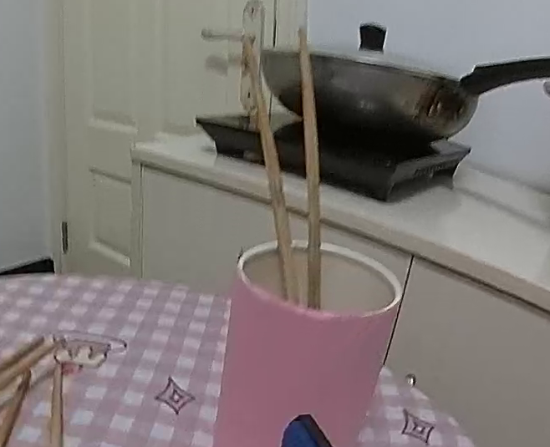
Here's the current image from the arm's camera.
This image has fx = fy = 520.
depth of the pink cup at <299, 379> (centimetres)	21.7
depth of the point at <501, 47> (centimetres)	80.3
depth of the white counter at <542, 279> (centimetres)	41.4
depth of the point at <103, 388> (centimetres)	29.7
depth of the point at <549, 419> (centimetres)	39.9
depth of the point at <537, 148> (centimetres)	81.5
